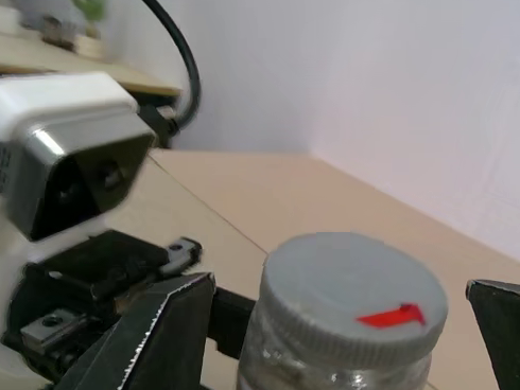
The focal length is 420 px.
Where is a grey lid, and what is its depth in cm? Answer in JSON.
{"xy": [327, 281], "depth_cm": 10.4}
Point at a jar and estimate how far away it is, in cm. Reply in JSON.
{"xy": [348, 318], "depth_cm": 9.5}
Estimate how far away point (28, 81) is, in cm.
11.5
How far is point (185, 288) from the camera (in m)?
0.08
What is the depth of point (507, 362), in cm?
8.5
